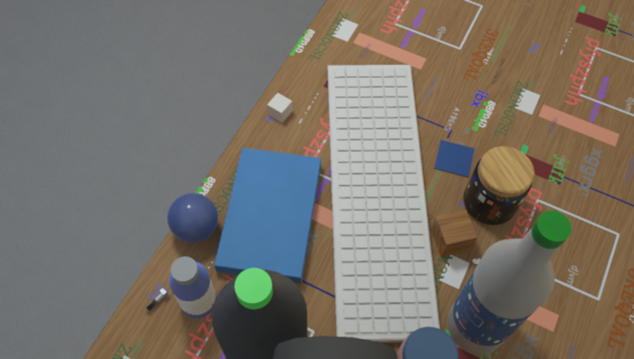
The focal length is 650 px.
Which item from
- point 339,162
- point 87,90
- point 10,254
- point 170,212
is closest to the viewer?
point 170,212

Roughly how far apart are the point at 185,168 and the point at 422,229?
98.5 centimetres

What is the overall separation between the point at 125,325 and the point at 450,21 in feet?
2.281

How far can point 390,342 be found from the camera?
2.681 feet

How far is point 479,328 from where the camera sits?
0.738m

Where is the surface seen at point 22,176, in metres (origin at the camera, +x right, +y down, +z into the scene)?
(-0.774, -0.009, 1.709)

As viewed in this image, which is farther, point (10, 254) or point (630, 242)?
point (10, 254)

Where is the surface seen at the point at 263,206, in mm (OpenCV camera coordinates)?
(-73, 36, 886)

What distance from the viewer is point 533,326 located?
32.79 inches

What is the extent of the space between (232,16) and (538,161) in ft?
4.194

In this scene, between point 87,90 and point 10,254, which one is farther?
point 87,90

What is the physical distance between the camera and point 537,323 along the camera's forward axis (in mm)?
835

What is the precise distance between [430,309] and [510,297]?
0.191 meters

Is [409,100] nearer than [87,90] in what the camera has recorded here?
Yes

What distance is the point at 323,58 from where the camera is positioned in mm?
1040

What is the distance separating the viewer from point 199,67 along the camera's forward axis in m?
1.889

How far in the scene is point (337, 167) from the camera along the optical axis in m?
0.927

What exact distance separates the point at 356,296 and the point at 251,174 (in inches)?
8.86

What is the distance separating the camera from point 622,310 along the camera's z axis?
0.844 m

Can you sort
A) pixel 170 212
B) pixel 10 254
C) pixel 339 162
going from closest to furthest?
1. pixel 170 212
2. pixel 339 162
3. pixel 10 254

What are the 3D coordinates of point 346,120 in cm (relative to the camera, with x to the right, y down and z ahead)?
(4.4, -8.8, 96.3)

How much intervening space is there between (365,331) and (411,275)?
0.098 m

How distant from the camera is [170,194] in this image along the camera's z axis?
168.8 centimetres
